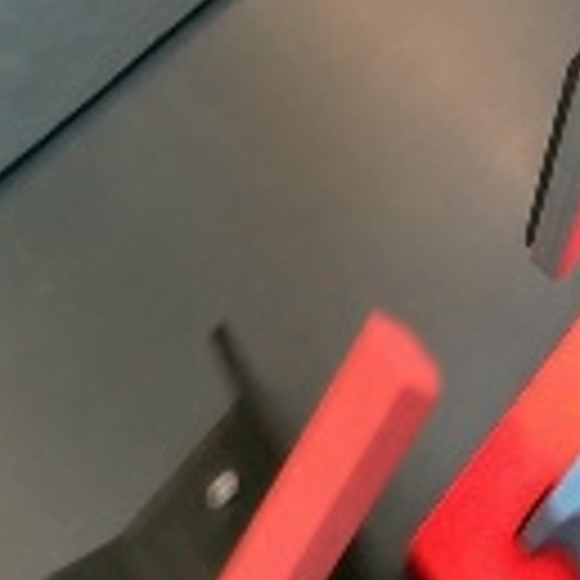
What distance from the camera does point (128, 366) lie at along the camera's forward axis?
1.220ft

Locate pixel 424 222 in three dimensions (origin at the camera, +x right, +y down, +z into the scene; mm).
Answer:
(74, -28, 379)

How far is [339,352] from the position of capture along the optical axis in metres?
0.362

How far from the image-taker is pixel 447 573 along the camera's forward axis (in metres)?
0.278

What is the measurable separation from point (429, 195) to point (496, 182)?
0.039 meters

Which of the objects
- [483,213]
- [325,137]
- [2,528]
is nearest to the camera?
[2,528]

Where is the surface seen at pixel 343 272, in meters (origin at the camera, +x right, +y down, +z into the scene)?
(0.029, -0.008, 0.376)

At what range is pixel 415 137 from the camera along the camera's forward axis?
0.396m

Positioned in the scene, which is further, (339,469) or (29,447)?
(29,447)

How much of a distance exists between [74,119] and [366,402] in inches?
10.17

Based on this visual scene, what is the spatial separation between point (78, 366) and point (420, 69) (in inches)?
8.96

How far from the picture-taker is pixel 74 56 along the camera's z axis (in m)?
0.410

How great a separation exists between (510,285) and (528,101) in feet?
0.299

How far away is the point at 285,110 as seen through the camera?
41.0 centimetres

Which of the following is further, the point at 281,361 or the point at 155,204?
the point at 155,204

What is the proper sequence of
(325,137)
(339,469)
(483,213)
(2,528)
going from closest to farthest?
(339,469), (2,528), (483,213), (325,137)

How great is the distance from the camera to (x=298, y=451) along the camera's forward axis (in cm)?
25.9

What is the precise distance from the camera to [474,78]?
1.325 ft

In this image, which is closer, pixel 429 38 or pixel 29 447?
pixel 29 447

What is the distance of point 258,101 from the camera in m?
0.413

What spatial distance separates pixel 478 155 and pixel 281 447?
179mm

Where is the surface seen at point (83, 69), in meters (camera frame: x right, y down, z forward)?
(-0.119, -0.097, 0.413)

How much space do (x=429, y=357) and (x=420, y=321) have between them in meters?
0.015
